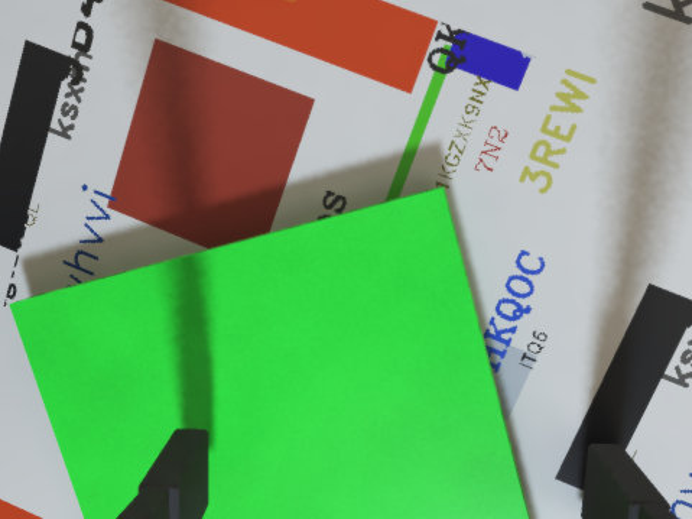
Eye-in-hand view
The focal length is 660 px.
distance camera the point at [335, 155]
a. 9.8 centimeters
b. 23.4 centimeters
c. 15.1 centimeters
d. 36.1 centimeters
c
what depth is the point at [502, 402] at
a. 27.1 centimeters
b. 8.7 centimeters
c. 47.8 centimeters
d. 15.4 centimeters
d
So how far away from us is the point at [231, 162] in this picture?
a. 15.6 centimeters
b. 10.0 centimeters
a
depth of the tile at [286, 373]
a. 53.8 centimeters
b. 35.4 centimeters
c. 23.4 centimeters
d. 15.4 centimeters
d
